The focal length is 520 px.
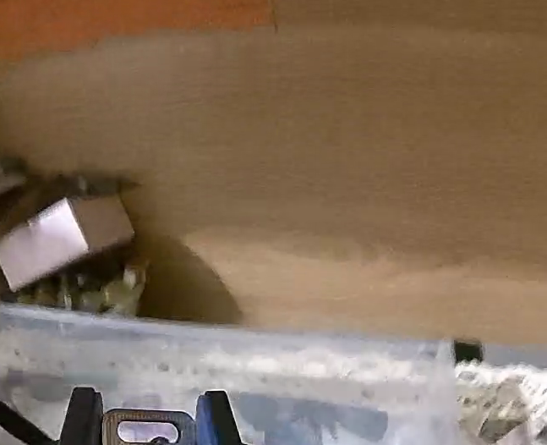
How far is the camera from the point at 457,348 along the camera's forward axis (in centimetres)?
32.8

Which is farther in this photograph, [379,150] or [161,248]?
[161,248]

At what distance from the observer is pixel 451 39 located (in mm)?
287

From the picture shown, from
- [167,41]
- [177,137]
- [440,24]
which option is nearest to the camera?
[440,24]

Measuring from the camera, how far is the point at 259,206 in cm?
35.9

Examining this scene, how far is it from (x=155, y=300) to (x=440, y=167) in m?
0.24

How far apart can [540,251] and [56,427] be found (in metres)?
0.34

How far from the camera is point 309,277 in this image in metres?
0.38

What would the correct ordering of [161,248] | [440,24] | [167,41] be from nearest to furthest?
1. [440,24]
2. [167,41]
3. [161,248]

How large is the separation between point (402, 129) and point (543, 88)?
0.10 m

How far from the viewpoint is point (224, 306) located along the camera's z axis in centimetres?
39.7

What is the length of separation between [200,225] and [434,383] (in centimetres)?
19.4

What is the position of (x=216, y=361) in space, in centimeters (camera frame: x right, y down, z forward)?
(-3.4, 8.7, 32.1)

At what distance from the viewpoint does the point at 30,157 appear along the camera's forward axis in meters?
0.37

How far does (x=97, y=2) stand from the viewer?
0.31 metres

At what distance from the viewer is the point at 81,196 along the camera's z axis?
322 mm

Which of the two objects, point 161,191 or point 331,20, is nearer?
point 331,20

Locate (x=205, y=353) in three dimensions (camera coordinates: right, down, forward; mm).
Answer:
(-42, 82, 322)

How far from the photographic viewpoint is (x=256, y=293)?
0.39m

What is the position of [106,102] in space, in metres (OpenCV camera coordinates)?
(-0.111, -0.084, 0.340)

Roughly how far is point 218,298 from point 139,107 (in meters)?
0.15

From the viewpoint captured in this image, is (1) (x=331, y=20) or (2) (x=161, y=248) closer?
(1) (x=331, y=20)
